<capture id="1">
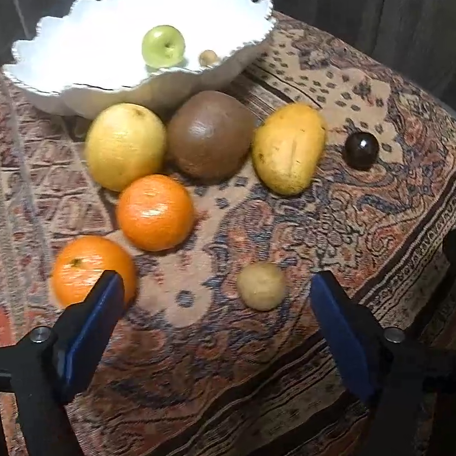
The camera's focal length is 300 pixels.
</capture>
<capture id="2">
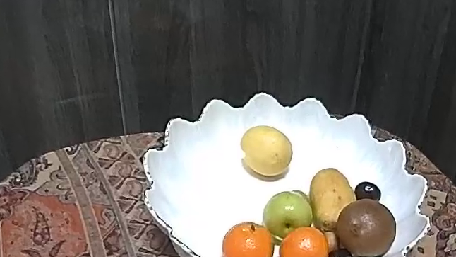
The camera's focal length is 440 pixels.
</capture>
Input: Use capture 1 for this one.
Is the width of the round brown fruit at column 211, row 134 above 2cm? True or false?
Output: True
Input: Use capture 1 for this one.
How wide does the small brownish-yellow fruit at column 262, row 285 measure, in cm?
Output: 2.6cm
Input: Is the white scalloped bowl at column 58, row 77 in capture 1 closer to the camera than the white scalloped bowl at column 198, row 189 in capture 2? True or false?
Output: True
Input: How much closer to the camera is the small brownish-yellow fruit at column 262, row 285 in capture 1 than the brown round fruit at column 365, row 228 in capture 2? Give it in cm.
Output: 20.6cm
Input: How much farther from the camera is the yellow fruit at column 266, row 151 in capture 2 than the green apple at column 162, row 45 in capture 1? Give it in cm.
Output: 19.8cm
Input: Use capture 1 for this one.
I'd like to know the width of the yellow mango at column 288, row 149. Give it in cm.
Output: 4.8cm
